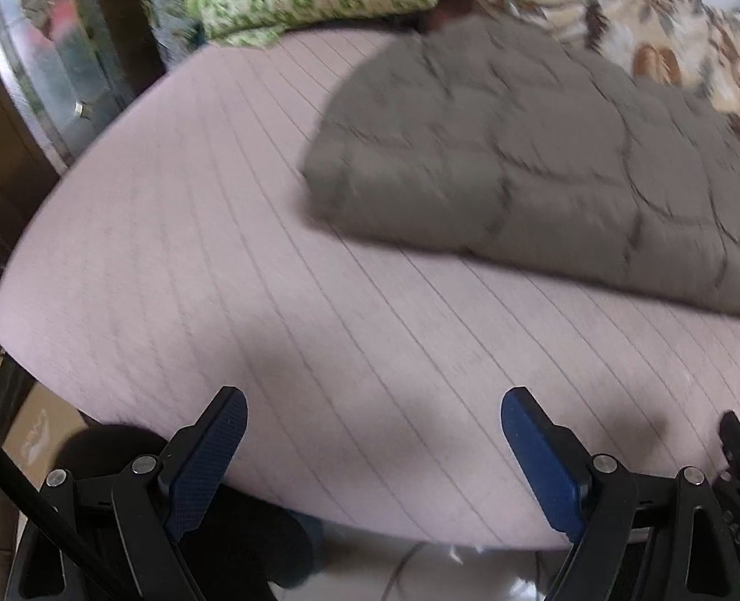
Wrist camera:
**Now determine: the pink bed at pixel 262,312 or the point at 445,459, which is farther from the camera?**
The pink bed at pixel 262,312.

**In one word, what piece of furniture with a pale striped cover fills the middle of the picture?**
Bed

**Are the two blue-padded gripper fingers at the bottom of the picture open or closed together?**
They are open, with a wide gap between them.

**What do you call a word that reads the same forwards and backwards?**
A palindrome

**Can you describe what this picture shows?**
A gripper with blue-padded fingers is held over a pale pink striped bed with a grey-brown quilted item lying on it, and patterned fabrics along the far edge.

